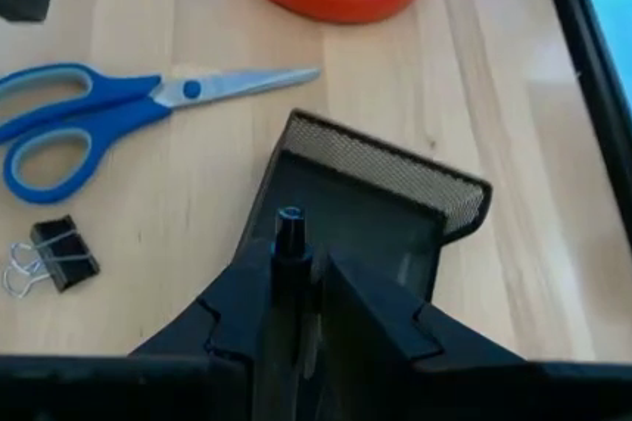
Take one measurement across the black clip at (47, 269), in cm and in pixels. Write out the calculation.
Actual span ~ 3.2 cm
Opposite edges: (30, 233), (59, 292)
Span in the image = sqrt((59 - 30)**2 + (292 - 233)**2) = 66 px
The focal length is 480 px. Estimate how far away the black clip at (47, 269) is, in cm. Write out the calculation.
Depth = focal length * actual span / span in the image = 480 * 3.2 / 66 = 23.3 cm
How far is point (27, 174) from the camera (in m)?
0.244
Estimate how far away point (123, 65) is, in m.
0.278
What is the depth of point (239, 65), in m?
0.291
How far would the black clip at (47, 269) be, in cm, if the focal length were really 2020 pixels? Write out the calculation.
Depth = focal length * actual span / span in the image = 2020 * 3.2 / 66 = 97.9 cm
